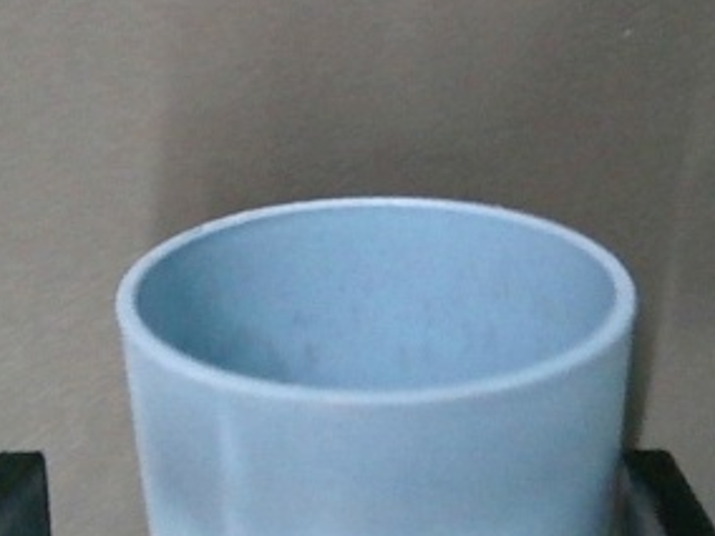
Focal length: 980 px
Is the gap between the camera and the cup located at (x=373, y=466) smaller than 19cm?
Yes
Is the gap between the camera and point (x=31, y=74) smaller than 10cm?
No
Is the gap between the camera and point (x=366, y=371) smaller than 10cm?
No
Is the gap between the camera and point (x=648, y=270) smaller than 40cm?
Yes
